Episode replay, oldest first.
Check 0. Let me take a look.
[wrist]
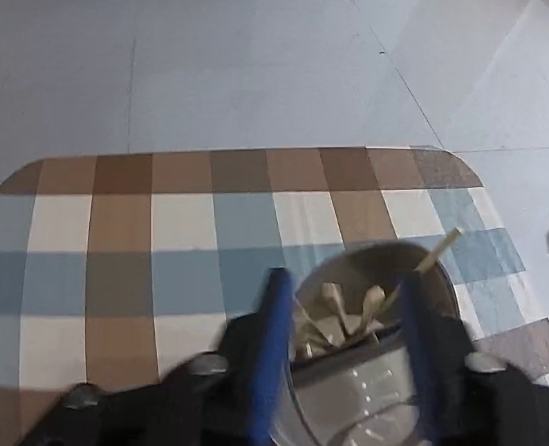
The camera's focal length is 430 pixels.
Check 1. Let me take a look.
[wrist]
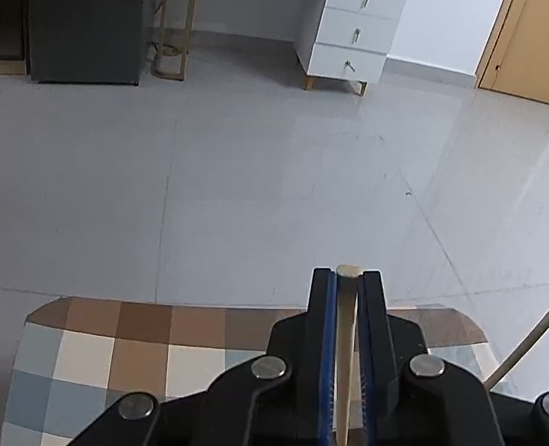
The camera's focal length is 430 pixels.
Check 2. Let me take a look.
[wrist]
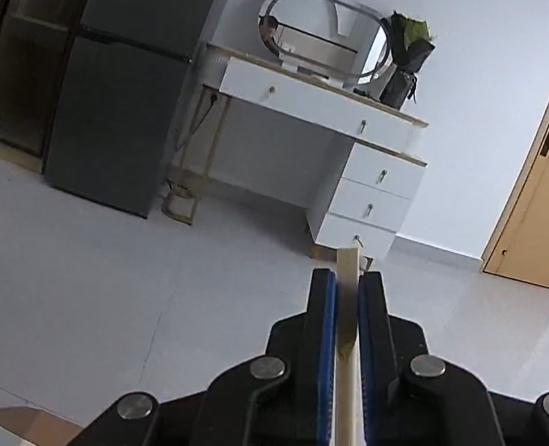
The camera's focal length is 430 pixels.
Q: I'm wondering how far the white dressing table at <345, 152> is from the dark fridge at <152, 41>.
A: 88.5 cm
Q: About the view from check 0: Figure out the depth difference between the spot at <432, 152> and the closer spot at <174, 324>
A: 17.1 cm
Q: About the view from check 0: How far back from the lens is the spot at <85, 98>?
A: 92.4 cm
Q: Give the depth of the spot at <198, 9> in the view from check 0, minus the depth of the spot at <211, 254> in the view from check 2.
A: -40.6 cm
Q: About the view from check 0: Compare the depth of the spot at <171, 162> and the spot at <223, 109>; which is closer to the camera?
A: the spot at <171, 162>
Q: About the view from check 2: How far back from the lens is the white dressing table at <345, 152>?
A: 171.5 cm
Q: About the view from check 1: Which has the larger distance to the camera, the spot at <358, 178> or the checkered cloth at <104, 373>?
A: the spot at <358, 178>
